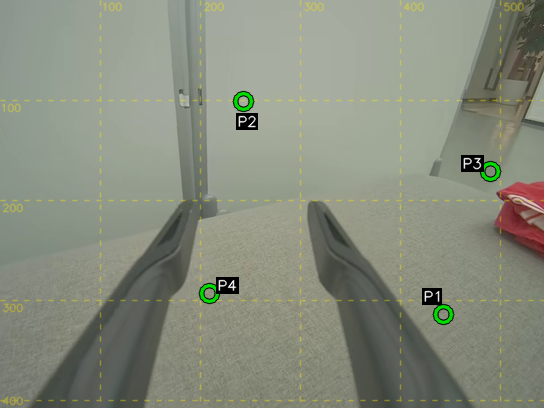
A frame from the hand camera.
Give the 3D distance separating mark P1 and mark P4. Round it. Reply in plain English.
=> approx 21 cm
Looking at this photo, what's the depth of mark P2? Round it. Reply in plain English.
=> About 64 cm.
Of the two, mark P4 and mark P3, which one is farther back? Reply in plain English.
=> The farther one is mark P3.
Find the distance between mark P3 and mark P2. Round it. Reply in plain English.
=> 200 cm
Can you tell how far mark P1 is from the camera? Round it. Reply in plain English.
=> That's 26 cm.
